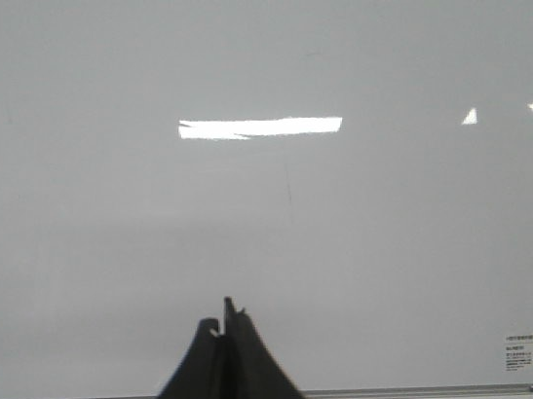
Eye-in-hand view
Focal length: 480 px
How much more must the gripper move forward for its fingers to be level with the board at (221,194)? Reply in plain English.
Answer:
Along the tool axis, the board at (221,194) sits beyond the tool tip by 23 centimetres.
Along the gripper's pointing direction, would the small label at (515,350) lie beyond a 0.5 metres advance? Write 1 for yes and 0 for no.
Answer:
0
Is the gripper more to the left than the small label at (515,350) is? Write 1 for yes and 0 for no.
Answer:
1
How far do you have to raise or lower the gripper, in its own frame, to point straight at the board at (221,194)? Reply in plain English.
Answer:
For the arm to point straight at the board at (221,194), its up/down shift in the gripper frame is 3 centimetres down.
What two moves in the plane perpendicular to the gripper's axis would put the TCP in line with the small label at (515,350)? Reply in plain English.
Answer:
To line the gripper up with the small label at (515,350) in its own frame, it should move 22 centimetres to the right and 15 centimetres down.
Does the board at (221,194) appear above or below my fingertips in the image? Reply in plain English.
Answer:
In the image, the board at (221,194) is above the fingertips.
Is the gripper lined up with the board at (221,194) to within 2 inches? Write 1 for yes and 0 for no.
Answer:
1
